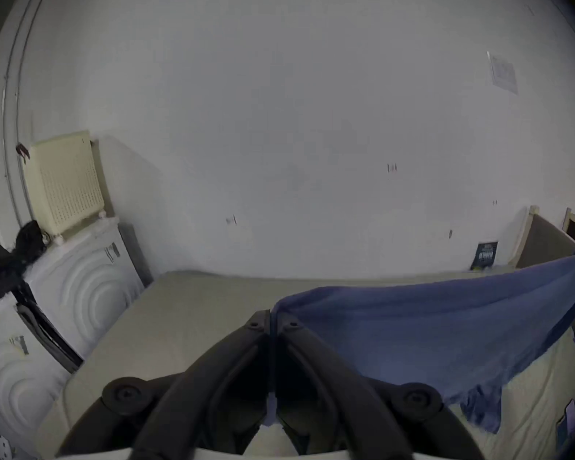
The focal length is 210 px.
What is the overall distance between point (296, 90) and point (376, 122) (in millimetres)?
294

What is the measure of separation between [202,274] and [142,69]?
3.363 ft

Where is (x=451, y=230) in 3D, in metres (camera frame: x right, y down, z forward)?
(0.718, 0.004, 0.725)

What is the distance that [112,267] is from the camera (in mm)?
735

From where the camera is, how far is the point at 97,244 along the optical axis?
0.654m

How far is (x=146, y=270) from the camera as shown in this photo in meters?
1.061

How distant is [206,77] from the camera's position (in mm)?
593

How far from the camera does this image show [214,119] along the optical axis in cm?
66.5

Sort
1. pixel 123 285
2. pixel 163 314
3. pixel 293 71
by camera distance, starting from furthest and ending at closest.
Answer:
pixel 123 285
pixel 163 314
pixel 293 71

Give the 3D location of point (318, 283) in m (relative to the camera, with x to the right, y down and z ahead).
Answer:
(0.132, 0.226, 0.847)

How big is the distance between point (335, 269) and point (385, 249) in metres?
0.228

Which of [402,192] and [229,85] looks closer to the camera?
[229,85]

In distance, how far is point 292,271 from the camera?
35.34 inches

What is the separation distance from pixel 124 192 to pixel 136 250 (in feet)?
1.176

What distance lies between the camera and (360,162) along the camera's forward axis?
2.214ft

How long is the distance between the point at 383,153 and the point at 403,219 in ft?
0.887

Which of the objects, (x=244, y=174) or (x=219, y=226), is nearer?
(x=244, y=174)

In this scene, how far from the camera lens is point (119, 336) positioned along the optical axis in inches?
21.00

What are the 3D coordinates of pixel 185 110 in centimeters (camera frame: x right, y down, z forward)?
(-39.2, -47.0, 65.4)

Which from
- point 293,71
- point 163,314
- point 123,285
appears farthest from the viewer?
point 123,285

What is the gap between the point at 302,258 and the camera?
2.834ft

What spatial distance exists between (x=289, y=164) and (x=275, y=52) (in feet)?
1.371
